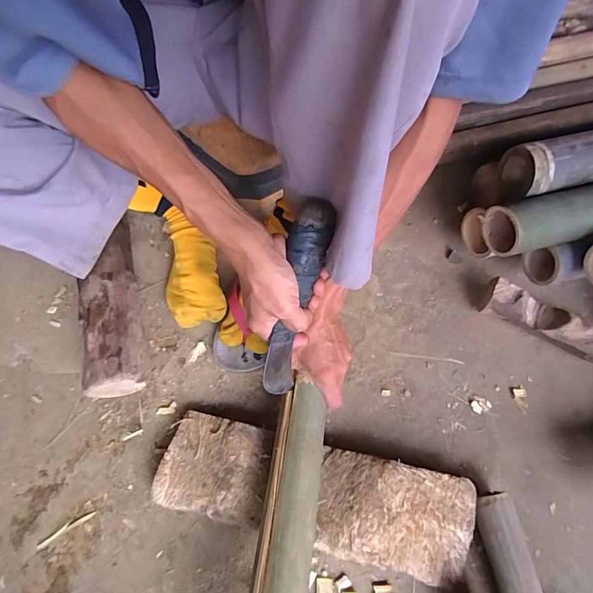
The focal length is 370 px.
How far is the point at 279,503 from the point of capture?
1.188 feet

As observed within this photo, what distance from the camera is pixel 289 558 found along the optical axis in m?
0.336

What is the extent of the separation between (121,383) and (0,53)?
0.322 meters

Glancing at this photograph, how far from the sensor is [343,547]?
389 millimetres

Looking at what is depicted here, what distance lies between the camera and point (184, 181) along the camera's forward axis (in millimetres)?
304

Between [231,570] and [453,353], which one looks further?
[453,353]

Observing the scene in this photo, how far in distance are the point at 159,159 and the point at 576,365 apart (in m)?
0.569

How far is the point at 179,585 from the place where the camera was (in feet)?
1.315

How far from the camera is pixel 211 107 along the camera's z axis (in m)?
0.448

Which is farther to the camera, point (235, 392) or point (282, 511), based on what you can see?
point (235, 392)

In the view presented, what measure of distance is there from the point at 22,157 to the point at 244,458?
38.3 cm

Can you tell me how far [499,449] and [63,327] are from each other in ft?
1.945

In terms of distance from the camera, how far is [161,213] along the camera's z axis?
477 millimetres

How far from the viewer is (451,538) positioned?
0.398m

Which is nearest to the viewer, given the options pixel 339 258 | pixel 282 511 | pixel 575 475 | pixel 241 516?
pixel 339 258

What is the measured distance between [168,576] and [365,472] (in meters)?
0.245

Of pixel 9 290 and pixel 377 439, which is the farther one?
pixel 9 290

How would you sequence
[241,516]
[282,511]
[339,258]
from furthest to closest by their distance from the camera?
[241,516] > [282,511] > [339,258]

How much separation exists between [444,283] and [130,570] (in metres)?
0.535

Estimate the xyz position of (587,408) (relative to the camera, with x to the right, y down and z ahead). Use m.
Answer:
(0.380, 0.146, 0.480)

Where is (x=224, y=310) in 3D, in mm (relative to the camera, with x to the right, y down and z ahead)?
(-95, 19, 482)

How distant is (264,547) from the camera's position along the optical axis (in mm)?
349

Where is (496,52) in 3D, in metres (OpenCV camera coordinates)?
(0.138, -0.168, 0.252)
